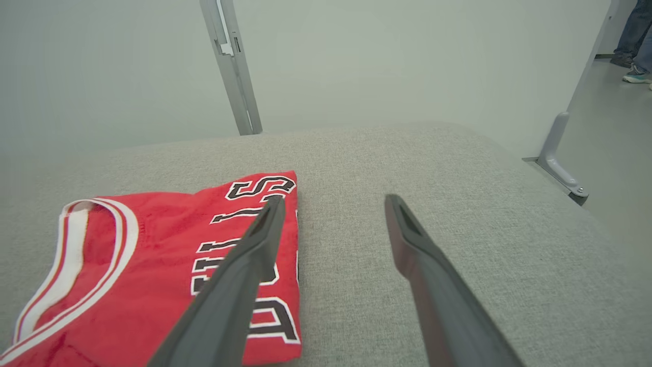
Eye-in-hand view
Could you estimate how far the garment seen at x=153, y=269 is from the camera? 7.4 inches
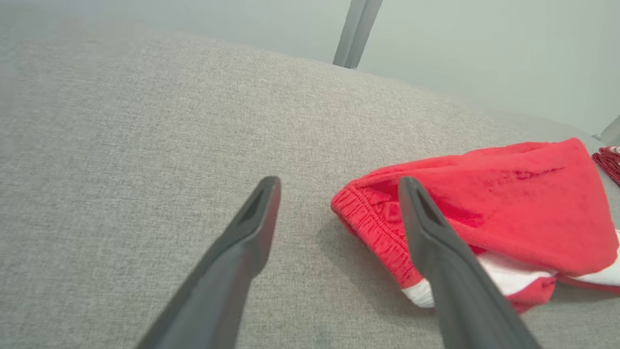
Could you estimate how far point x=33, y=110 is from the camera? 8.6 inches
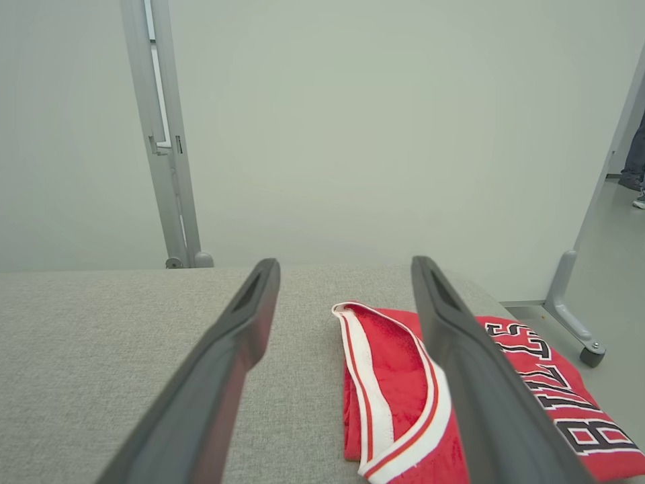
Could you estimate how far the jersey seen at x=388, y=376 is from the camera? 10.7 inches
